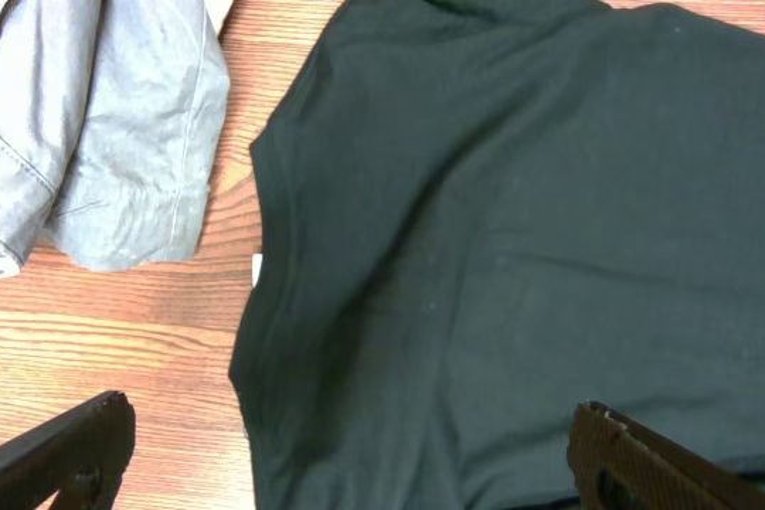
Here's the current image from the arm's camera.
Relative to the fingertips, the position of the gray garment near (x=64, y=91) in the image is higher.
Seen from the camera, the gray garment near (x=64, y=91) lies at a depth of 22.6 centimetres.
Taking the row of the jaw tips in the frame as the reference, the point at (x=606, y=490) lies below it.
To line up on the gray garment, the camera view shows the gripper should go up.
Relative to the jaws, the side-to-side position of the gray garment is 14.3 centimetres to the left.
